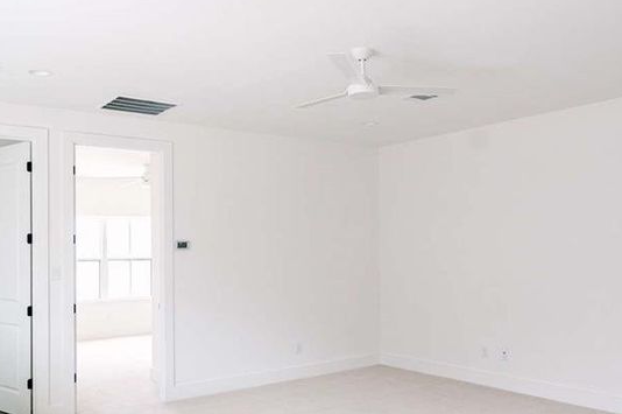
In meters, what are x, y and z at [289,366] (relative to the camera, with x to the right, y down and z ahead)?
(-0.23, 1.75, 6.58)

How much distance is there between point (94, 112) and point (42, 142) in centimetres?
51

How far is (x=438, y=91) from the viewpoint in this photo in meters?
3.80

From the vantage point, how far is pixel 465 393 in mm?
5750

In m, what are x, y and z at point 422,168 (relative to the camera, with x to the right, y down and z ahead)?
(1.28, -0.44, 6.96)

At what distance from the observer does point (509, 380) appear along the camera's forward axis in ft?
19.1

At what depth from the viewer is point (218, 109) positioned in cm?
545

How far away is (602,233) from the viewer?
5.19 meters

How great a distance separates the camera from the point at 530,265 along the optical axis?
5.75 m

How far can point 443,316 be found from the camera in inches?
260

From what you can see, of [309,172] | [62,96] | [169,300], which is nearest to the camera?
[62,96]

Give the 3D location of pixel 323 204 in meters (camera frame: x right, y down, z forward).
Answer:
(0.15, -0.02, 7.03)

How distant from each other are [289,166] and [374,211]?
1346mm

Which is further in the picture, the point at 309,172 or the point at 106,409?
the point at 309,172

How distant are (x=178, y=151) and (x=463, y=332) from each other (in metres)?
3.48

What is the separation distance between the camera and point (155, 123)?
5.88 meters

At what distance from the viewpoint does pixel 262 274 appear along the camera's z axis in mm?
6493

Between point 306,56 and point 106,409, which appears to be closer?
point 306,56

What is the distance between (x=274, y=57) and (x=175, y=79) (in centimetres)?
91

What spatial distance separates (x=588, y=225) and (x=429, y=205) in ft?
6.36

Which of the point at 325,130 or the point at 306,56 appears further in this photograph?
the point at 325,130

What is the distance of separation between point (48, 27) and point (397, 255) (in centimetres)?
478

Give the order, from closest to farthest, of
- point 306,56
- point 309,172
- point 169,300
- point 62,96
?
point 306,56 < point 62,96 < point 169,300 < point 309,172
